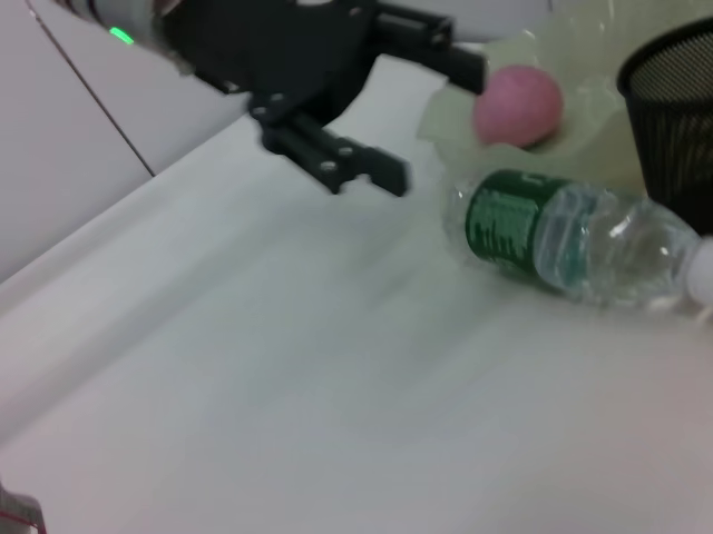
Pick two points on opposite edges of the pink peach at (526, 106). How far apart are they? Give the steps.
Actual span ≈ 6.3 cm
Endpoints: (474, 106), (563, 106)
Span in pixels = 563 − 474 = 89 px
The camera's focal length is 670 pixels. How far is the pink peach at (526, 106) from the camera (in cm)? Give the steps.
Distance from the camera = focal length × actual span / span in pixels = 670 × 6.3 / 89 = 47.4 cm
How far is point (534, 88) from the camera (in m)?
0.469
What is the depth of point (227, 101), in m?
0.907
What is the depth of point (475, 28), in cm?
74.3
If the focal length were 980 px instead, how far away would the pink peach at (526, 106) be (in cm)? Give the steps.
Distance from the camera = focal length × actual span / span in pixels = 980 × 6.3 / 89 = 69.4 cm
